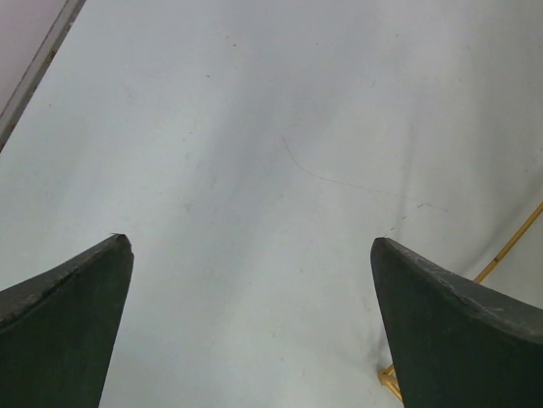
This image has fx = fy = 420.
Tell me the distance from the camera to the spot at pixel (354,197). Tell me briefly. Roughly 38.0 centimeters from the viewpoint.
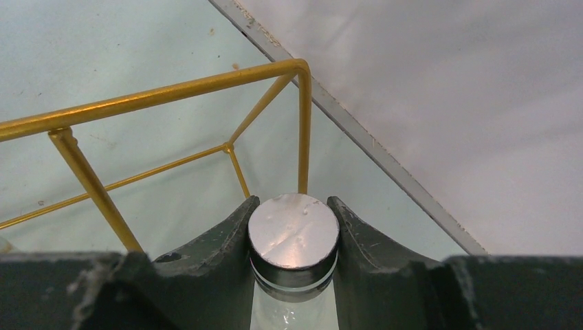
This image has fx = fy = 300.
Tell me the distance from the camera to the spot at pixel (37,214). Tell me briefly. Roughly 24.6 centimeters from the viewpoint.
